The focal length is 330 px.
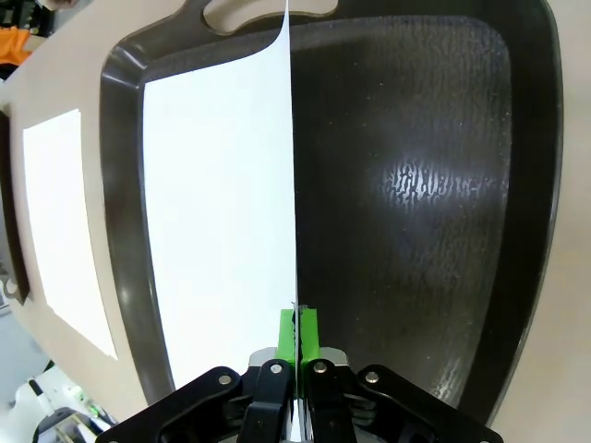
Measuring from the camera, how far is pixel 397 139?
0.152 metres

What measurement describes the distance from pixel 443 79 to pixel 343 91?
0.166ft

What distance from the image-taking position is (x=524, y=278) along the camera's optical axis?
132mm

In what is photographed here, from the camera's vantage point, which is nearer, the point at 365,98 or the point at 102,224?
the point at 365,98

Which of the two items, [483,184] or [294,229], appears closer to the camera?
[483,184]

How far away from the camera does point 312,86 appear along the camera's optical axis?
0.541 ft

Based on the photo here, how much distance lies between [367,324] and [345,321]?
1.3 centimetres

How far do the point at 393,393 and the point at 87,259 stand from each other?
1.200 feet

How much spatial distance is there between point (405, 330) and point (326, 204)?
0.082m

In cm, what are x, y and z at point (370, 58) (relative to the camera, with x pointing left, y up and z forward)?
(-3.7, 8.6, 14.7)

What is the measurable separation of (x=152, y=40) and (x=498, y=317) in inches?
10.56

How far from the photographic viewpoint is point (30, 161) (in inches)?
14.81

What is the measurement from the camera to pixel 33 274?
0.469 m

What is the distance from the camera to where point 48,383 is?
2.188 feet

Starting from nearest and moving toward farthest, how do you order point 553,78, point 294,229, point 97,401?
1. point 553,78
2. point 294,229
3. point 97,401

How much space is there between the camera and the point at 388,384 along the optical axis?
0.293ft

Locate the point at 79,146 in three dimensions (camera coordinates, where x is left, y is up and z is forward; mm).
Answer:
(227, 89, 290)

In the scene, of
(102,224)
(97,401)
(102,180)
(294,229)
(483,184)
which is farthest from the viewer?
(97,401)

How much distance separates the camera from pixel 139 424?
7.2 cm

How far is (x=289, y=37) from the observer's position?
163mm

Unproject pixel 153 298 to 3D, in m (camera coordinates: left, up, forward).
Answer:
(0.124, -0.058, 0.268)

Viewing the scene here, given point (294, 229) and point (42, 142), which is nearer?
point (294, 229)

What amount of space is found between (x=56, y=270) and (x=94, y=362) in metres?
0.146
